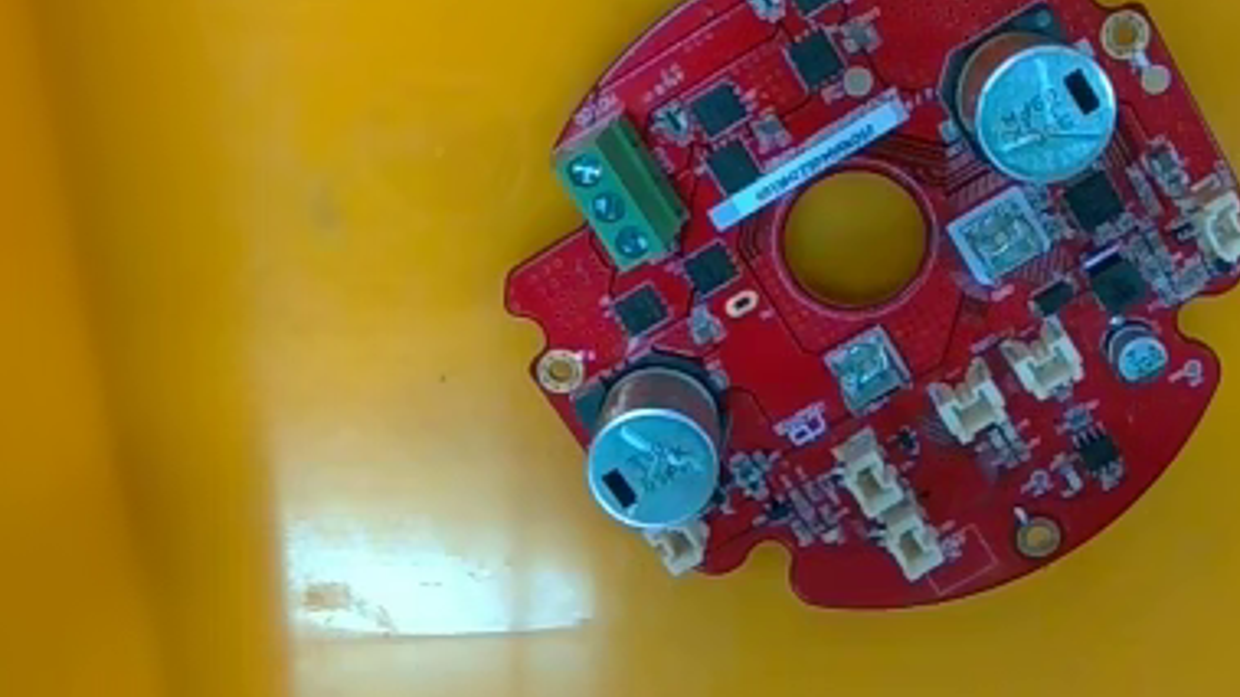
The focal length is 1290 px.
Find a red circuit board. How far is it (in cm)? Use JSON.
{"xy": [891, 24], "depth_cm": 15.6}
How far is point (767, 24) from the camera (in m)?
0.156
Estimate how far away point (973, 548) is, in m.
0.179
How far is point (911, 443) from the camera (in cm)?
17.1
